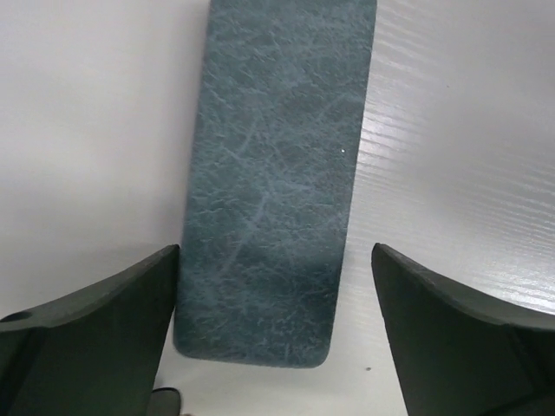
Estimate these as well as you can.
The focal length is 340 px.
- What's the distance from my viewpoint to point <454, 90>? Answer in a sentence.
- The distance between the lens and point <454, 90> is 16.4 cm.
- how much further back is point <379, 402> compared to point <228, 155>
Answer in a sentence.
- Seen from the camera, point <379, 402> lies further off than point <228, 155> by about 5.1 cm.
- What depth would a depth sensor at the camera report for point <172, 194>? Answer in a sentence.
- In camera coordinates, point <172, 194> has a depth of 15.4 cm.
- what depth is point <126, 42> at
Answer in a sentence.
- The depth of point <126, 42> is 15.0 cm.
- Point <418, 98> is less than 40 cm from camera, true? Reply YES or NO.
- YES
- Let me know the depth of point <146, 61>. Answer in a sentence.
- The z-distance from the camera to point <146, 61> is 15.1 cm.
